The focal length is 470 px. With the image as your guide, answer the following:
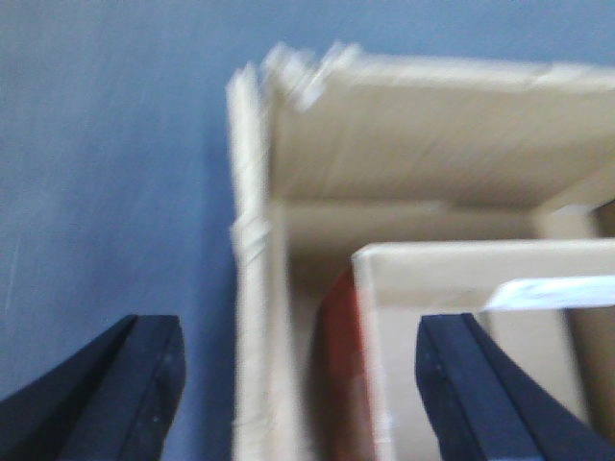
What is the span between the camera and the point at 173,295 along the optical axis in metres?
0.381

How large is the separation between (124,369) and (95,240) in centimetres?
33.0

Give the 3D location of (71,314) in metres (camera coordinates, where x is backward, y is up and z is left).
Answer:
(-0.362, -0.080, 0.171)

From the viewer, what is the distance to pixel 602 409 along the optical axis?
350 mm

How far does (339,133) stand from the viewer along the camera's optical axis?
0.320m

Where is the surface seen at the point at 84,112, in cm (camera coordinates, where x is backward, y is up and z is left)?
(-43.6, 8.8, 19.4)

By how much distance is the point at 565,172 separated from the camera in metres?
0.381

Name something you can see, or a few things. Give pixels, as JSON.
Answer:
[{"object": "open box", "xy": [252, 289]}]

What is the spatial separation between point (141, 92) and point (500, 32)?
0.409 m

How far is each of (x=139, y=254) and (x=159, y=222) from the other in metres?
0.032

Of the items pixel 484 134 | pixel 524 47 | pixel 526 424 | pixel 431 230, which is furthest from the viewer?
pixel 524 47

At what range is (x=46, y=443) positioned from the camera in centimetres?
6.7

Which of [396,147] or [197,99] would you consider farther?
[197,99]

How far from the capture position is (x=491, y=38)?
1.802ft

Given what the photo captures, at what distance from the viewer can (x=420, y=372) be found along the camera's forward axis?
10.1cm

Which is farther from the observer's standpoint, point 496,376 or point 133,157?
point 133,157

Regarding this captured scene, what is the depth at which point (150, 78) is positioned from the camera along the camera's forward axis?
459 mm
